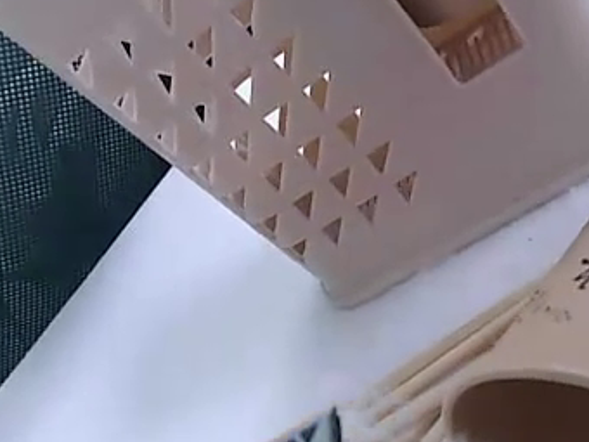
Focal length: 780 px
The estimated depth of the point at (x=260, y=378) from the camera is 13 inches.
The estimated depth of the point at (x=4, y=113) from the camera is 25 inches.
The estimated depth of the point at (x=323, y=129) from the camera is 10 inches.
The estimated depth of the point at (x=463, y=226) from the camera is 11 inches.
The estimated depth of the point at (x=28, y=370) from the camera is 19 inches.
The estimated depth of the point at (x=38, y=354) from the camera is 19 inches.
